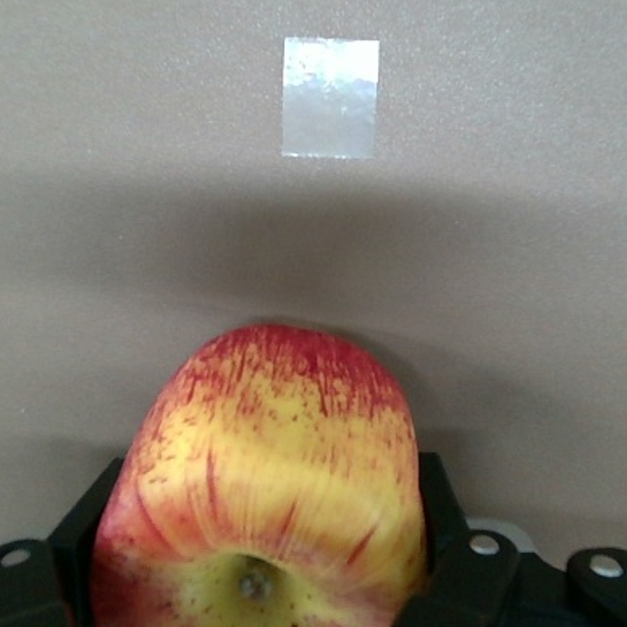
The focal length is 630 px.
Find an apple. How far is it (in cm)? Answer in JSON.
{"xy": [265, 504], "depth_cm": 10.3}
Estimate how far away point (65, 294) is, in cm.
16.8
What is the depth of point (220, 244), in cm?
16.5
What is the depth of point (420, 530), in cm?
11.7
